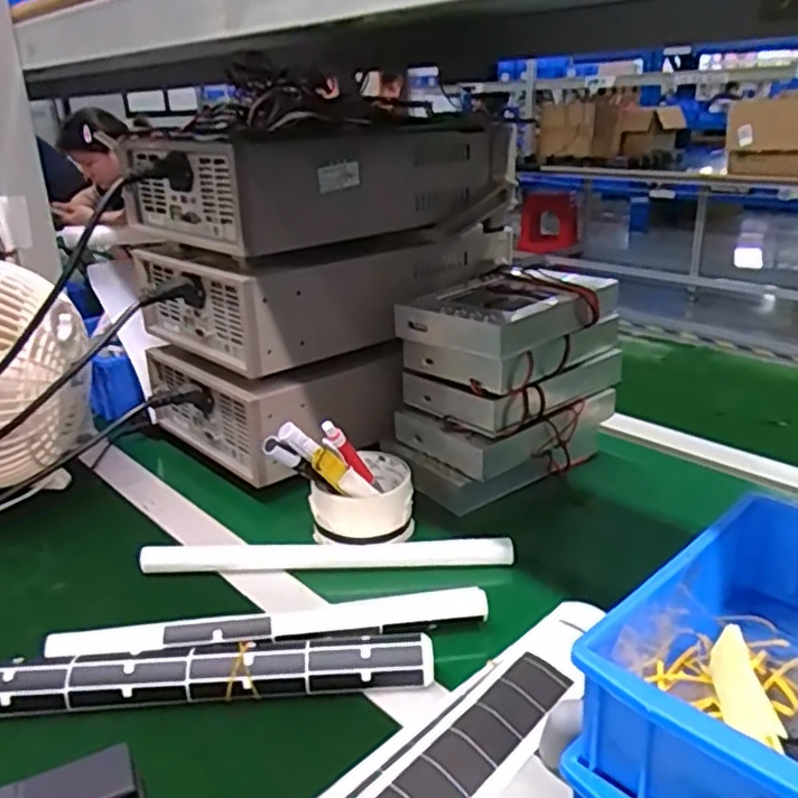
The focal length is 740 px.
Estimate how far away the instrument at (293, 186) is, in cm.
75.4
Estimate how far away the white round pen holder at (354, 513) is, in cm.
63.0
